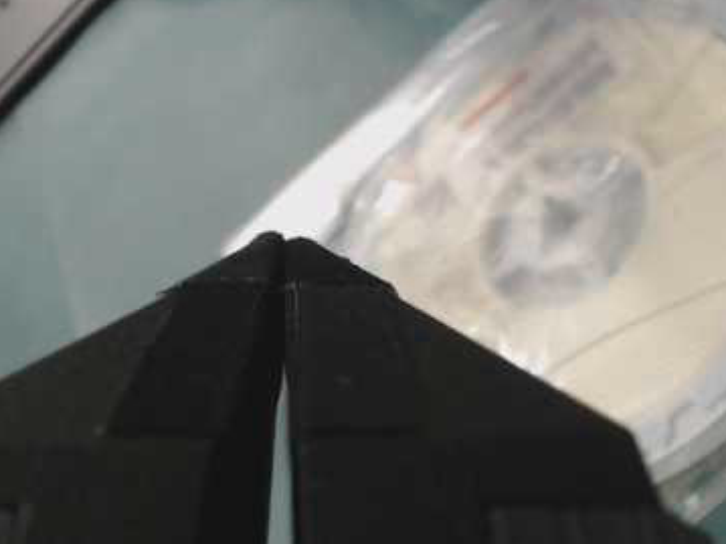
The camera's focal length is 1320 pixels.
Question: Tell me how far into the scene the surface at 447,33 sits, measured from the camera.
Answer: 482 mm

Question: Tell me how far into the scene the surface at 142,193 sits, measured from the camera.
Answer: 566 mm

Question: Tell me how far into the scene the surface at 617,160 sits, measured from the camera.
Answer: 405 mm

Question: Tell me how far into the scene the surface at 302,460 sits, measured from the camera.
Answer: 86 mm

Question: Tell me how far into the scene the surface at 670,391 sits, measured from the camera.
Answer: 360 mm

